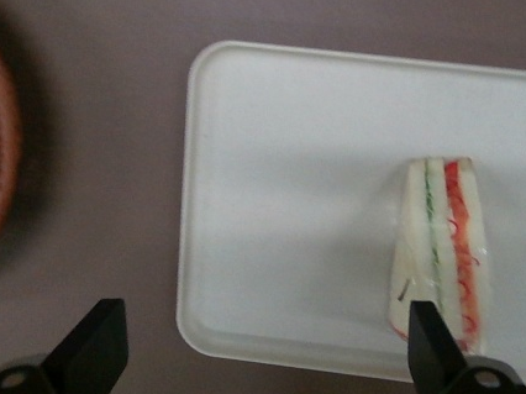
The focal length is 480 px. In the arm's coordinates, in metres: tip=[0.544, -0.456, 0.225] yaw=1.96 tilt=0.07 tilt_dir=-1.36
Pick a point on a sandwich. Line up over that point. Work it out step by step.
Sandwich: pixel (443, 250)
Where the gripper would land: (310, 175)
Gap right in the image ~ 0.095 m
Gap up in the image ~ -0.041 m
Image right, in the arm's axes = (cos(yaw), sin(yaw)) = (cos(1.96), sin(1.96)) = (-0.379, 0.925)
Image up, in the arm's axes = (-sin(yaw), cos(yaw)) = (-0.925, -0.379)
Move = gap right * image right + gap up * image up = 0.095 * (-0.379, 0.925) + (-0.041) * (-0.925, -0.379) = (0.002, 0.103) m
Goal = tip + move = (0.544, -0.456) + (0.002, 0.103) = (0.546, -0.353) m
Distance to move = sqrt(0.002**2 + 0.103**2) = 0.103 m
Lined up to begin with (within 0.02 m)? 0.103 >= 0.02, so no
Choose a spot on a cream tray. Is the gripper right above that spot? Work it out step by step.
Cream tray: pixel (279, 169)
Where the gripper would land: (310, 175)
Gap right in the image ~ -0.024 m
Gap up in the image ~ 0.004 m
Image right, in the arm's axes = (cos(yaw), sin(yaw)) = (cos(1.96), sin(1.96)) = (-0.379, 0.925)
Image up, in the arm's axes = (-sin(yaw), cos(yaw)) = (-0.925, -0.379)
Move = gap right * image right + gap up * image up = -0.024 * (-0.379, 0.925) + 0.004 * (-0.925, -0.379) = (0.005, -0.024) m
Goal = tip + move = (0.544, -0.456) + (0.005, -0.024) = (0.549, -0.480) m
Distance to move = sqrt(0.005**2 + (-0.024)**2) = 0.025 m
Lined up (within 0.02 m)? 0.025 >= 0.02, so no
